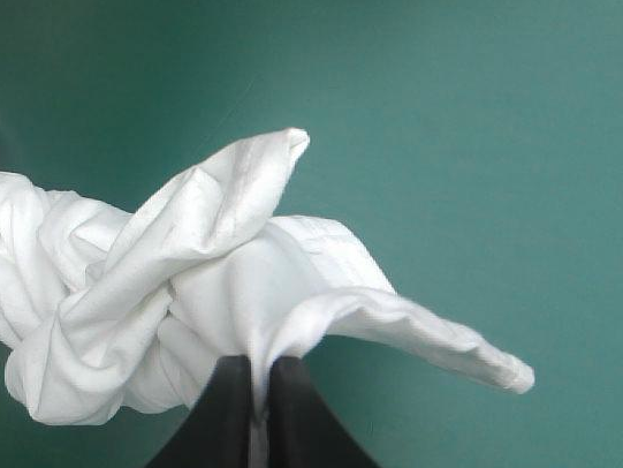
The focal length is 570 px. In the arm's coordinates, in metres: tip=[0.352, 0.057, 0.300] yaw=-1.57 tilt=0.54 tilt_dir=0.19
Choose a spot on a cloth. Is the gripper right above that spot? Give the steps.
Cloth: pixel (118, 308)
Spot straight below the gripper: (293, 363)
Error right in the picture ≈ -0.060 m
Error up in the picture ≈ 0.023 m
Picture right, in the arm's axes = (cos(yaw), sin(yaw)) = (cos(-1.57), sin(-1.57)) = (0.001, -1.000)
Picture up, in the arm's axes = (-sin(yaw), cos(yaw)) = (1.000, 0.001)
Move = error right × picture right + error up × picture up = -0.060 × (0.001, -1.000) + 0.023 × (1.000, 0.001) = (0.023, 0.060) m
Target = tip + move = (0.352, 0.057) + (0.023, 0.060) = (0.375, 0.117) m
Length of the move = √(0.023² + 0.060²) = 0.064 m
Lined up (within 0.02 m)? 0.064 ≥ 0.02, so no
